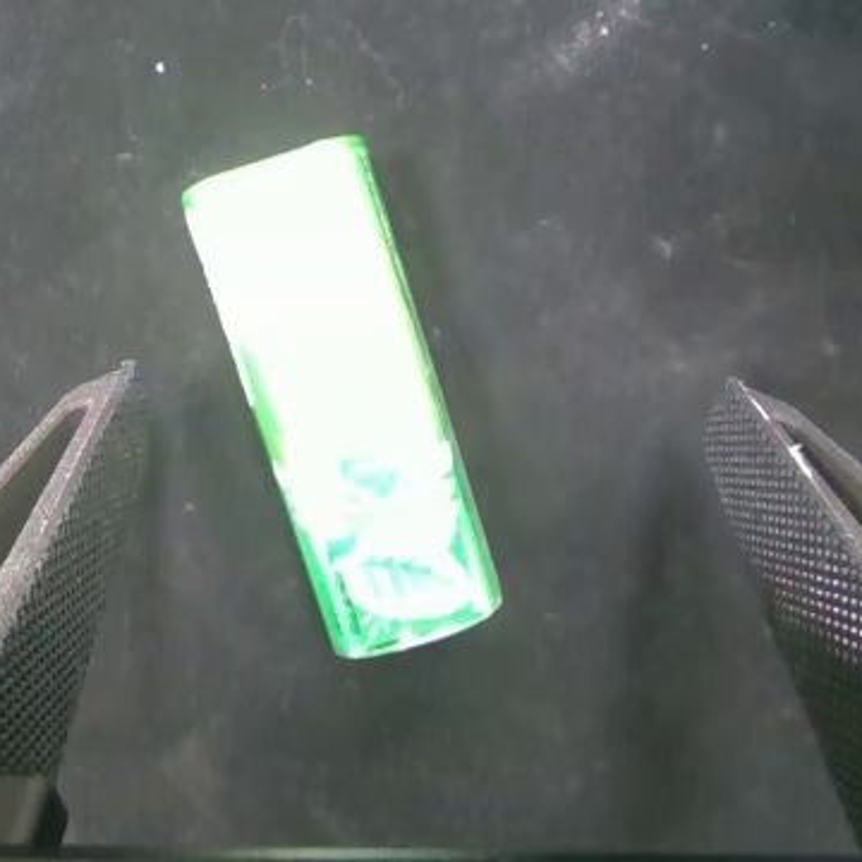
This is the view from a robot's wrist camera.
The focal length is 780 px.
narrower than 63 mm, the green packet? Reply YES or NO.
YES.

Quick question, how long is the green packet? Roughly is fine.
77 mm.

